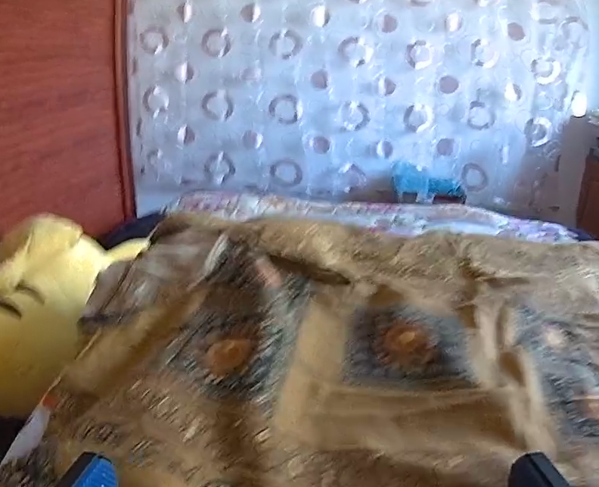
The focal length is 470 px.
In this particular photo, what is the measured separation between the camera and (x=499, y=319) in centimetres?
38.4

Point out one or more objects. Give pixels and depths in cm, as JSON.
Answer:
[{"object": "golden-brown patterned cloth", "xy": [398, 398], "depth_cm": 29.6}, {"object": "yellow plush toy", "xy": [20, 322], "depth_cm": 55.1}]

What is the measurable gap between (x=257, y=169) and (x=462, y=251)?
6.047 ft

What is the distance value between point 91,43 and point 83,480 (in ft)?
4.103

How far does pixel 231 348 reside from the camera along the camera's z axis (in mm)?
317

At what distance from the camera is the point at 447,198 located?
6.773 feet

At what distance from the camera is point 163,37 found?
2.061 m

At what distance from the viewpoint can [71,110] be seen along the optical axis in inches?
40.32

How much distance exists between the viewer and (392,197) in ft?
7.529

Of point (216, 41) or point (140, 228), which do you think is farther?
point (216, 41)

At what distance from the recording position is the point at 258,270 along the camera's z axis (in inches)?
15.62

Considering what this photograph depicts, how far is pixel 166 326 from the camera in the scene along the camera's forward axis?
345 mm

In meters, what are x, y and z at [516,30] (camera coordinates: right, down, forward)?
(1.017, -1.073, 1.915)

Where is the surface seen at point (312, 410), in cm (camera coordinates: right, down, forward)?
(0.8, 10.6, 28.6)

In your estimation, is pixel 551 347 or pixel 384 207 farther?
pixel 384 207

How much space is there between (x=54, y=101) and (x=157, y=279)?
2.620ft

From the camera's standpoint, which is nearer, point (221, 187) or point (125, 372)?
point (125, 372)

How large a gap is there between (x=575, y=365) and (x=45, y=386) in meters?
0.650
